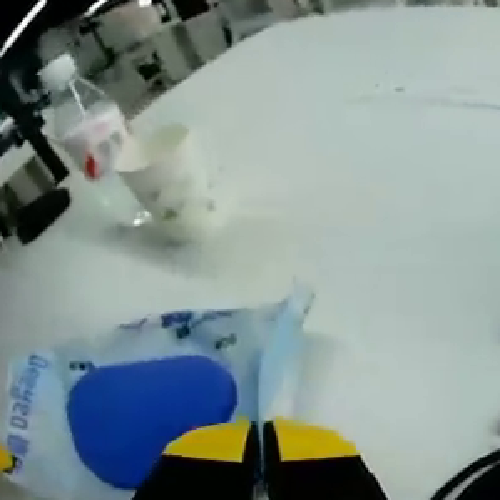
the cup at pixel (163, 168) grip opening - 5 centimeters
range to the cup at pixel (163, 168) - 23 centimeters
